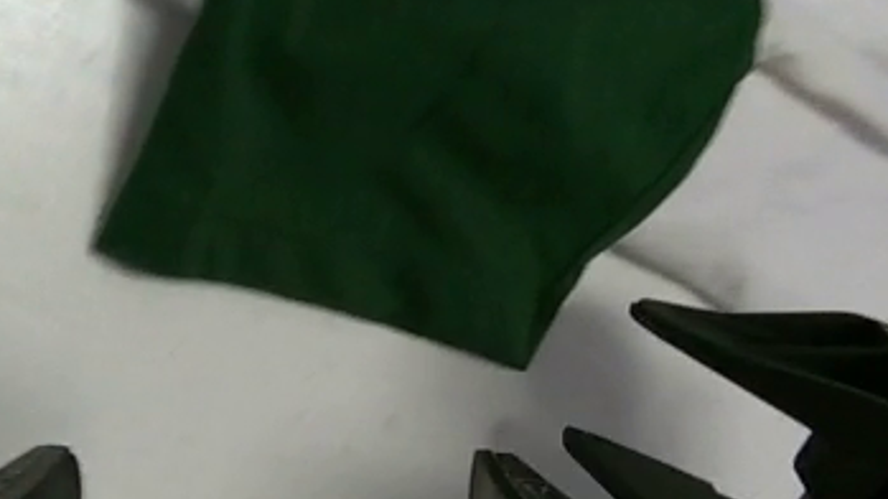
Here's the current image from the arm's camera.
Going 10 inches along the direction the fingers point: short of the green cloth @ <469, 44> still? Yes or no?

No.

Sighting down the gripper, is the green cloth @ <469, 44> within 1 inch of that line? Yes or no?

No.

